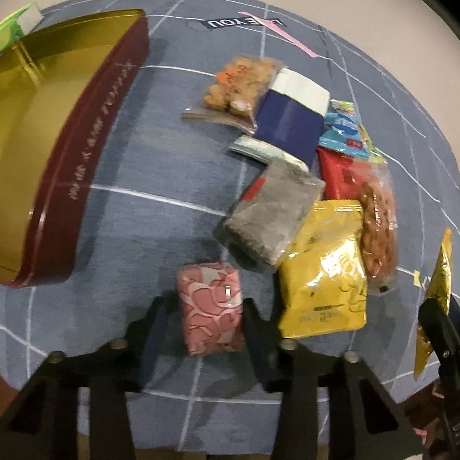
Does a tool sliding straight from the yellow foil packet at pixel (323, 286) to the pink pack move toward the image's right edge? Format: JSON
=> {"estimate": "no"}
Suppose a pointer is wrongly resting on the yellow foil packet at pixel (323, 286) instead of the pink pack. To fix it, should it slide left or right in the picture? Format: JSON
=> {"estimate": "left"}
